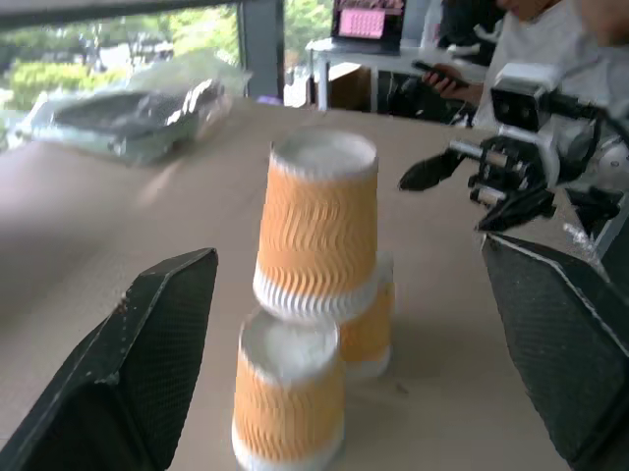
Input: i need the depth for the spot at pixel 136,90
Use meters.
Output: approx. 0.653 m
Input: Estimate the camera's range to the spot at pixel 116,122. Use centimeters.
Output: approx. 54.7 cm
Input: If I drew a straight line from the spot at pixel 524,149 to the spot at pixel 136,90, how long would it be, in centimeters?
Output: approx. 61.2 cm
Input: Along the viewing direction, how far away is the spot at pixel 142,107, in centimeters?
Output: approx. 59.3 cm
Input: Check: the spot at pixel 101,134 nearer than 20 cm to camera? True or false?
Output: false
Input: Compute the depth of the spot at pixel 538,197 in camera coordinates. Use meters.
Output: approx. 0.284 m
